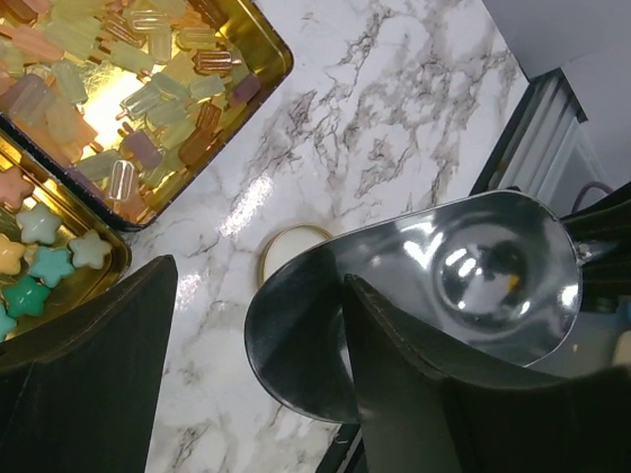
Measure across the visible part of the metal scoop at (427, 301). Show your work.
True size ≈ 12.5 cm
Opposite edges: (249, 359), (590, 250)
Size in pixels = √((590 − 249)² + (359 − 250)²) = 358 px
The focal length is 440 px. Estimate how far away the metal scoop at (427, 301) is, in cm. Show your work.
Depth = focal length × true size / size in pixels = 440 × 12.5 / 358 = 15.4 cm
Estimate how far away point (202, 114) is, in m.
0.314
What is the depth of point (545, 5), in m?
0.543
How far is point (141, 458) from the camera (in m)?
0.115
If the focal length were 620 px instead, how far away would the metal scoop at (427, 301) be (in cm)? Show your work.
Depth = focal length × true size / size in pixels = 620 × 12.5 / 358 = 21.6 cm
